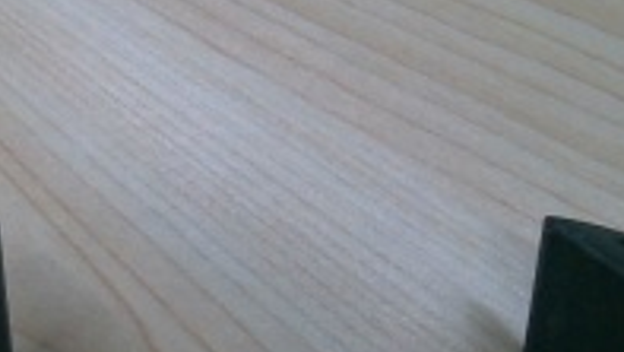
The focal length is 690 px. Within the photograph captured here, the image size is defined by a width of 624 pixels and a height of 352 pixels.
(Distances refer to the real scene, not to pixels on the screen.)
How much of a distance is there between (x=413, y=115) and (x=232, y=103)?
33mm

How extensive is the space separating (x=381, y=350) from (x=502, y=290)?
0.88 inches

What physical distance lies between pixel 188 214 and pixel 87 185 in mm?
18

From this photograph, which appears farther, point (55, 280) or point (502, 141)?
point (502, 141)

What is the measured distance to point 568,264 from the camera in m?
0.08

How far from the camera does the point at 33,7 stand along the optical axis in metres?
0.13

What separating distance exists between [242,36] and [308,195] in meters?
0.04

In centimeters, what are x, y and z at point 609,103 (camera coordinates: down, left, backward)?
(-1.3, -5.4, -13.6)

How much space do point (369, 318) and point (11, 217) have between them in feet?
0.20

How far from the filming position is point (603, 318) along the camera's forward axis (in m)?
0.08

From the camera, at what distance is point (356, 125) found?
0.13m

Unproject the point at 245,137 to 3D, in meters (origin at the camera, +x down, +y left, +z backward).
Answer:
(-0.007, 0.012, -0.122)

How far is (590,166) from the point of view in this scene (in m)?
0.13

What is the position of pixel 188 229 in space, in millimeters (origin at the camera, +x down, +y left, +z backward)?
(9, 20, -111)

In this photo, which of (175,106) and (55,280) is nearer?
(55,280)

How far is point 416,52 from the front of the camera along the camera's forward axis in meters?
0.14

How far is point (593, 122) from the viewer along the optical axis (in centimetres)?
13.3

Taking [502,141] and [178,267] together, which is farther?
[502,141]

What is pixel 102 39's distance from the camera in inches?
5.12

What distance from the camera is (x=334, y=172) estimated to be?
120 millimetres

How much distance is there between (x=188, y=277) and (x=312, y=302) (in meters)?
0.02
